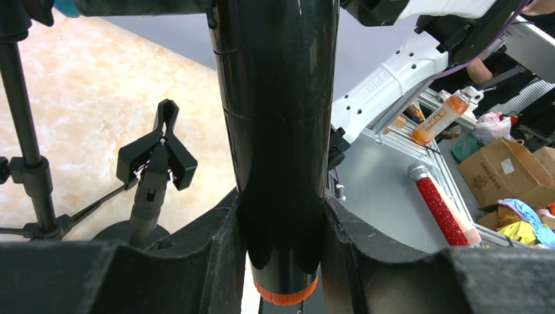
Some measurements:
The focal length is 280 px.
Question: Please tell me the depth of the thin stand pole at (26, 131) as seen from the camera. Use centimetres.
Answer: 19

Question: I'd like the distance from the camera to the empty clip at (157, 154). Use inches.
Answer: 8

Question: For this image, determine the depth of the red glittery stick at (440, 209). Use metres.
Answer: 0.68

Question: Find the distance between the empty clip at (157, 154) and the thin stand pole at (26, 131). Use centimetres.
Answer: 9

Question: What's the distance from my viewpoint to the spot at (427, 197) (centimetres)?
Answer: 71

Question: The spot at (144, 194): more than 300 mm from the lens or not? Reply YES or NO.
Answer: NO

